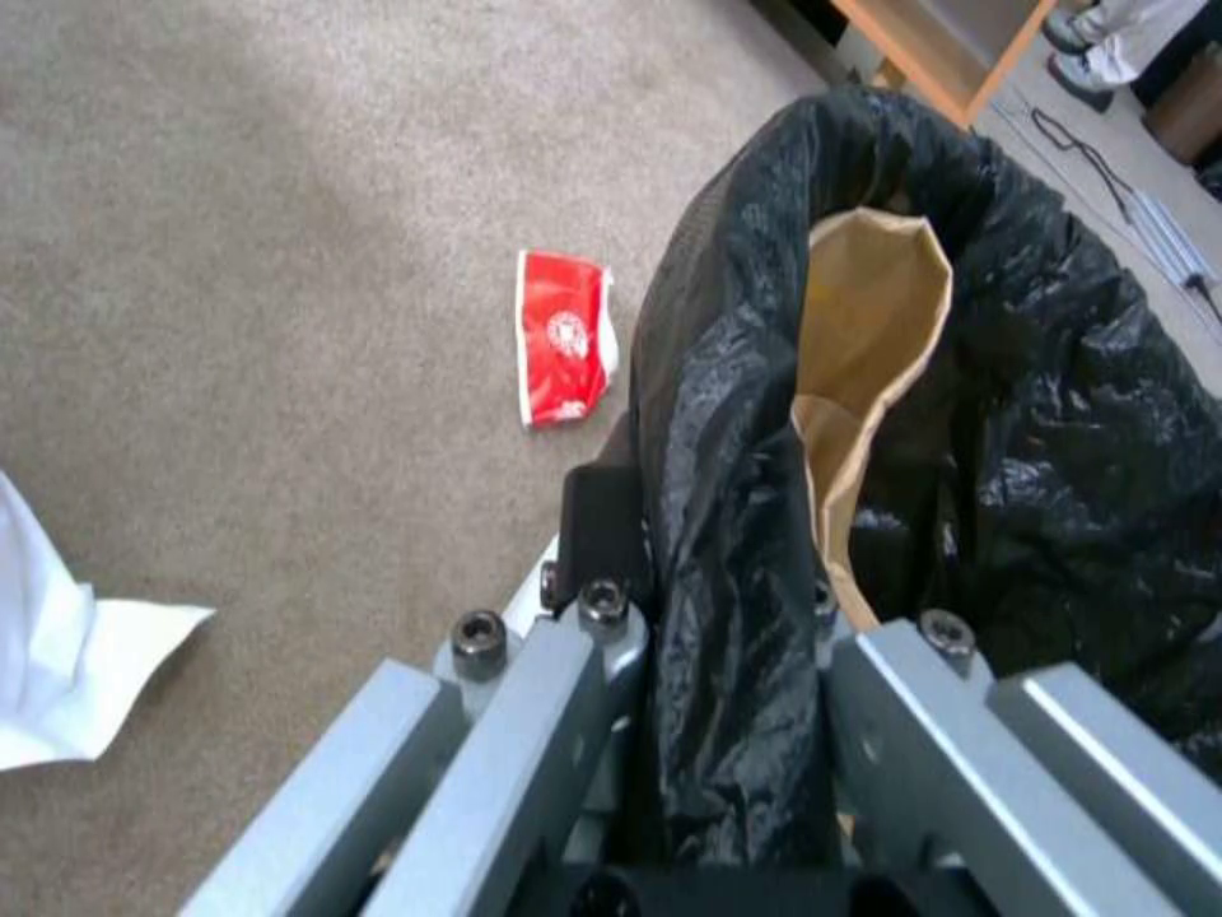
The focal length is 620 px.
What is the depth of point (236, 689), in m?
0.401
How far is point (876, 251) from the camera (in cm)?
15.9
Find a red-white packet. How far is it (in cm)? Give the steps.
Location: (561, 338)
Edges: (517, 339), (614, 335)
Size in pixels = √((614 - 517)² + (339 - 335)²) = 97 px
Real size ≈ 9.5 cm
Distance = focal length · real size / size in pixels = 620 · 9.5 / 97 = 60.7 cm
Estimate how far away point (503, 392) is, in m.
0.589
